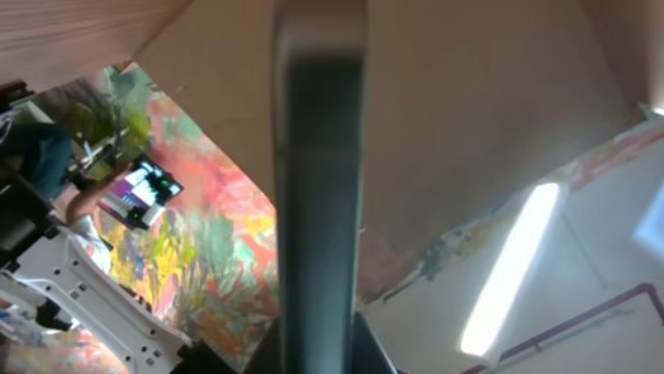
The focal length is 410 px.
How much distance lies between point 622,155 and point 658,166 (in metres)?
0.20

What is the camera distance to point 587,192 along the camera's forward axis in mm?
2841

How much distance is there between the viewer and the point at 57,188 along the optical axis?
1.61 metres

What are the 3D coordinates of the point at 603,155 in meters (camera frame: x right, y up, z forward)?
(1.870, 0.218, 2.873)

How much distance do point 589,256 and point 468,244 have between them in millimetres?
760

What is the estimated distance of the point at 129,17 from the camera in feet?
2.01

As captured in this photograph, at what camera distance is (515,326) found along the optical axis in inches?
108.22

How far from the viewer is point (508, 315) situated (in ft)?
8.96

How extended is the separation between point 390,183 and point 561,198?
7.898 ft

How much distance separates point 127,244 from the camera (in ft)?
8.82

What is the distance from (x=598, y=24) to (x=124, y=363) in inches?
38.70

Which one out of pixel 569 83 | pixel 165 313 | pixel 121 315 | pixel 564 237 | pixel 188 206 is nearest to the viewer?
pixel 121 315

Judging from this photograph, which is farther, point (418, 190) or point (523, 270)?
point (523, 270)

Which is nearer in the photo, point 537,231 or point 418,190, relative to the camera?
point 418,190

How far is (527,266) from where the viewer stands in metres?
2.52

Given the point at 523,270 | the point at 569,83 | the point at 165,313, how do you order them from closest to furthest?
1. the point at 569,83
2. the point at 523,270
3. the point at 165,313

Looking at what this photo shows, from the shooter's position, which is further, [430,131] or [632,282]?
[632,282]

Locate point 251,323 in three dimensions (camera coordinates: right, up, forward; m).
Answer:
(-0.639, -1.083, 3.220)

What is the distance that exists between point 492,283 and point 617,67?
1867mm

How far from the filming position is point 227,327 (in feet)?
10.48

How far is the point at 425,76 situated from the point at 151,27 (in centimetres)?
54.6

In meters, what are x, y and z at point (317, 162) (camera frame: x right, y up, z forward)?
(-0.002, 0.003, 0.050)

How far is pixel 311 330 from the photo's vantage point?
6.0 centimetres
